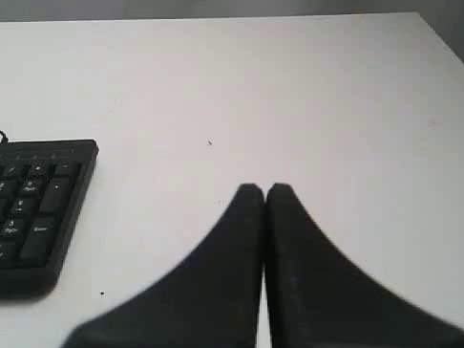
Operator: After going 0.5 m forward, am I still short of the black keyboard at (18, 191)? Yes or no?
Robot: No
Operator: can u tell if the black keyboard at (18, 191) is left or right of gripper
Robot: Left
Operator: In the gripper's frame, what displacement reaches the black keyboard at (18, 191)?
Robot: 0.174 m to the left, 0.101 m down and 0.203 m forward
